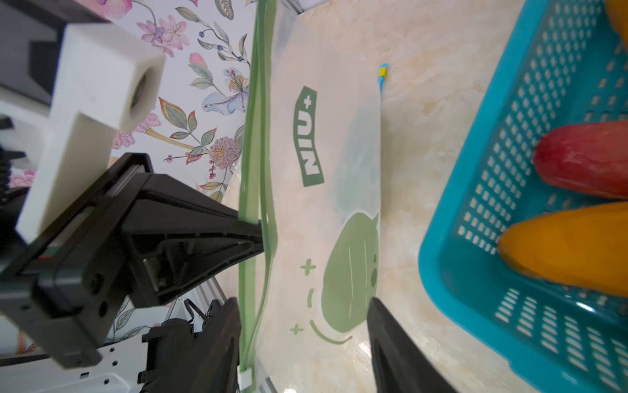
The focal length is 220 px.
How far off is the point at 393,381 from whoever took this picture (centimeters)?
Looks like 7.5 centimeters.

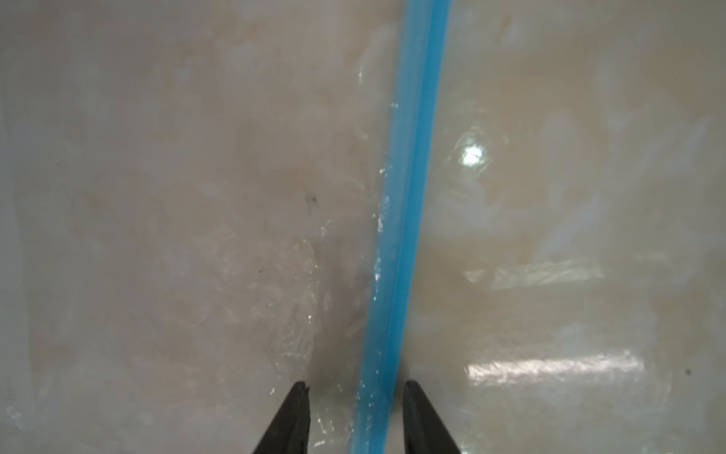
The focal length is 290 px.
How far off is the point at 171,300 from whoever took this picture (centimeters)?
Looks like 9.7 centimeters.

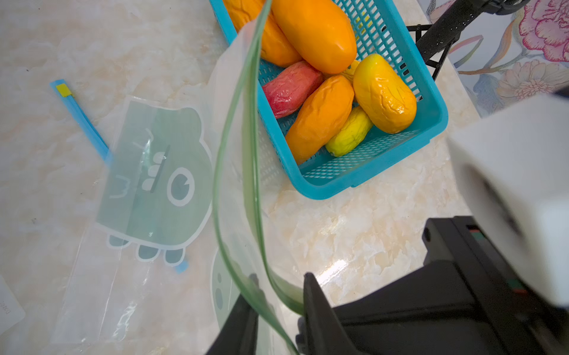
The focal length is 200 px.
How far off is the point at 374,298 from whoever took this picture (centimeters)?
Looks like 9.2 centimeters.

